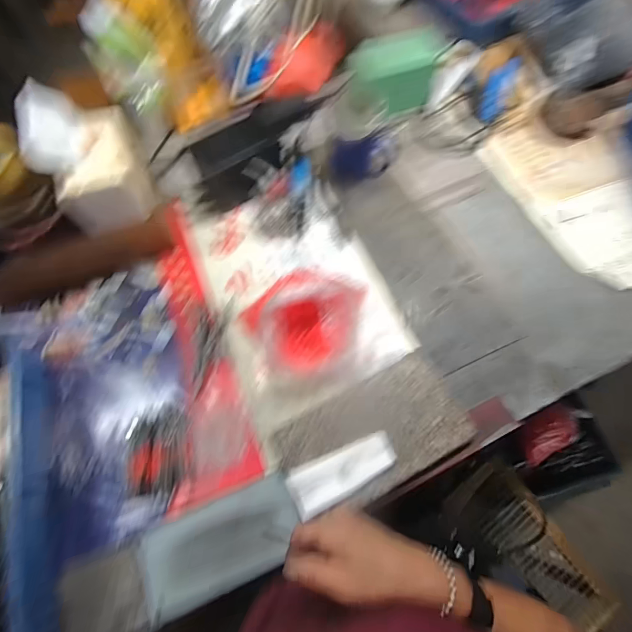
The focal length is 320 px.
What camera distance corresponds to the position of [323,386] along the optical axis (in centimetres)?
46.3

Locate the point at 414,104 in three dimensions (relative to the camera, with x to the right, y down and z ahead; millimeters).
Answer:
(220, -475, 708)

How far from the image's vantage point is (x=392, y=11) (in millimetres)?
865

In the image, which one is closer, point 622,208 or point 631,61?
point 622,208

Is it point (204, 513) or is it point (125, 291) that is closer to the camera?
point (204, 513)

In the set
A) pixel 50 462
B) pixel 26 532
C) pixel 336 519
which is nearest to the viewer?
pixel 336 519

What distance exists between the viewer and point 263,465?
0.430 m

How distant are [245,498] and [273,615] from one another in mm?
139

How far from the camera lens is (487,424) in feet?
1.457

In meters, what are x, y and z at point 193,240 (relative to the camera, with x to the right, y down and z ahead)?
(-0.225, -0.140, 0.580)

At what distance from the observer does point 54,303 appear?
0.540 m

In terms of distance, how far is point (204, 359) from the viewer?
1.598 feet

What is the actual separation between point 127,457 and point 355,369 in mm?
342

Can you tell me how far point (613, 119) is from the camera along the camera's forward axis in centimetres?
64.6

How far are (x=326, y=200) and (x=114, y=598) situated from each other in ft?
2.156

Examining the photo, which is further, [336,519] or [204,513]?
[204,513]

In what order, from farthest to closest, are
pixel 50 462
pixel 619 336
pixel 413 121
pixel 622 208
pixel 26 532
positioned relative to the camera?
pixel 413 121 → pixel 622 208 → pixel 619 336 → pixel 50 462 → pixel 26 532

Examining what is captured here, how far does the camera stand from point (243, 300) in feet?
1.745

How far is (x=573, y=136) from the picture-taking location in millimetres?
669

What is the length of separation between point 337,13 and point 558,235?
829 mm

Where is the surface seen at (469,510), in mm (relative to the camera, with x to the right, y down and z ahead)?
(343, 436, 705)

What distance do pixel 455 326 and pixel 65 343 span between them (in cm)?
62.9

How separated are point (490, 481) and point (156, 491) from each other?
687 mm
